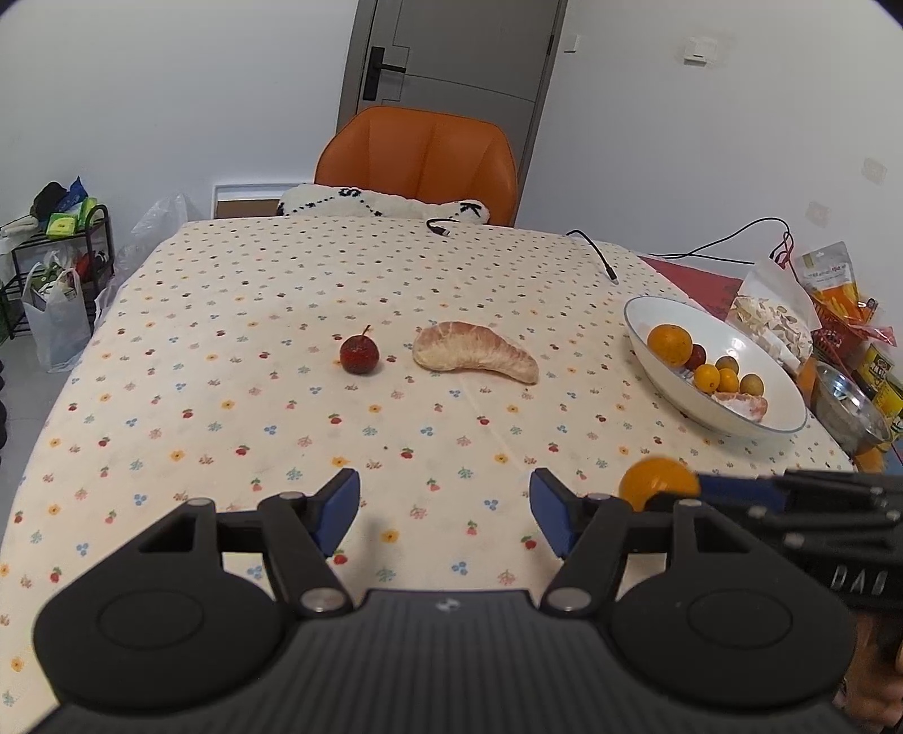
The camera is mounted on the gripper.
* **true width of the small red fruit seen at <359, 355>:** 2.5 centimetres
* **the white bowl seen at <644, 311>/the small red fruit seen at <359, 355> closer to camera:** the small red fruit
* **the orange seen at <669, 343> observed depth:** 32.6 centimetres
